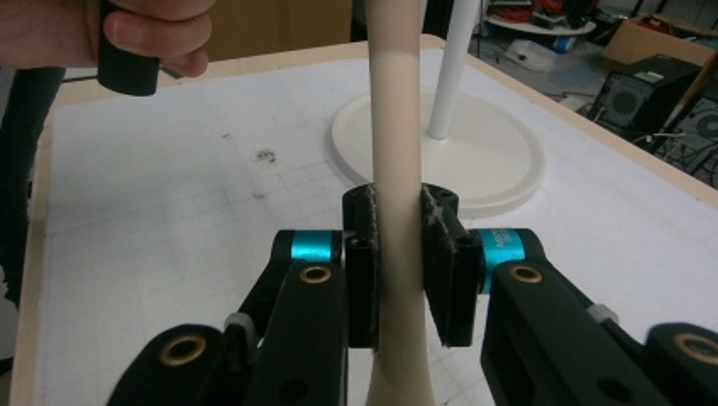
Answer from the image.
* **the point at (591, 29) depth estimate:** 101 inches
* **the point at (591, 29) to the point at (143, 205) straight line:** 124 inches
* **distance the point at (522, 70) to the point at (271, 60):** 85 inches
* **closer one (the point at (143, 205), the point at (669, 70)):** the point at (143, 205)
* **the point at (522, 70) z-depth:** 89 inches
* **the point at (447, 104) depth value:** 13 inches
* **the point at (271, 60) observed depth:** 21 inches
